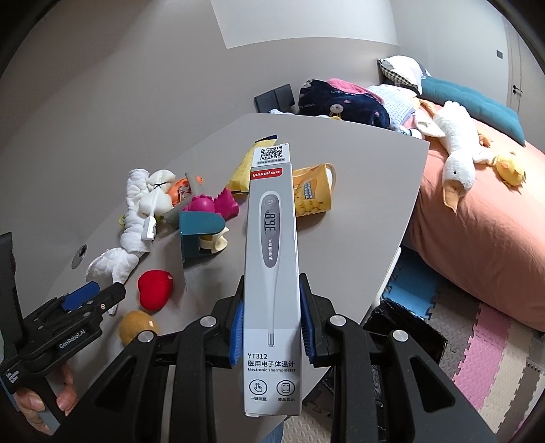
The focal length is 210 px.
Does the surface at x=130, y=249 lie beyond 10 centimetres of the camera?
1) No
2) Yes
Answer:
2
Tell me by how much the surface at x=300, y=90 is farther from the camera than the surface at x=188, y=242.
1) 78.4 centimetres
2) 40.6 centimetres
3) 21.0 centimetres
4) 151.6 centimetres
Answer:
2
Compare the depth of the surface at x=234, y=230 and the surface at x=261, y=294; which is closer to the camera?
1) the surface at x=261, y=294
2) the surface at x=234, y=230
Answer:
1
The surface at x=210, y=252 is less than 12 centimetres from camera, true?
1) No
2) Yes
Answer:
1
